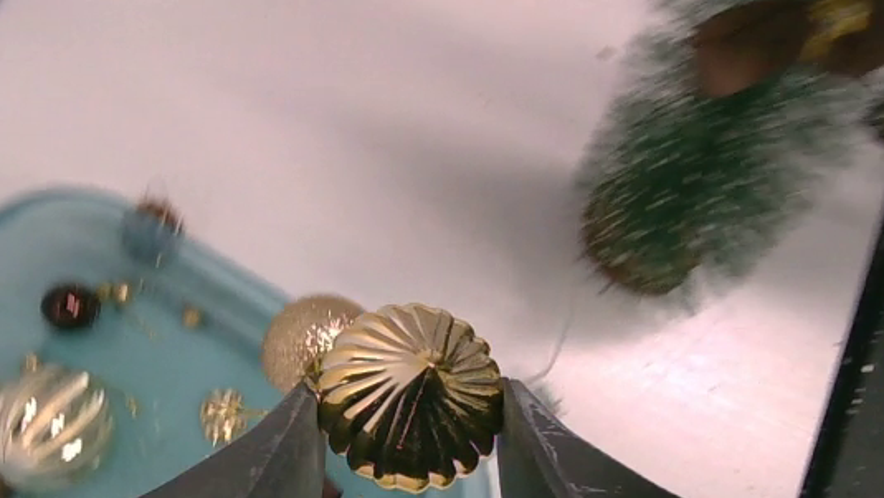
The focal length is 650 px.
**Want the gold glitter ball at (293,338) farther from the image centre? Push it from which side, right or left?
[A] right [B] left**
A

**In a depth map where nearer surfaces are rendered brighter, which of the gold fluted ornament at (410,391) or the gold glitter ball would appear brighter?
[A] the gold fluted ornament [B] the gold glitter ball**
A

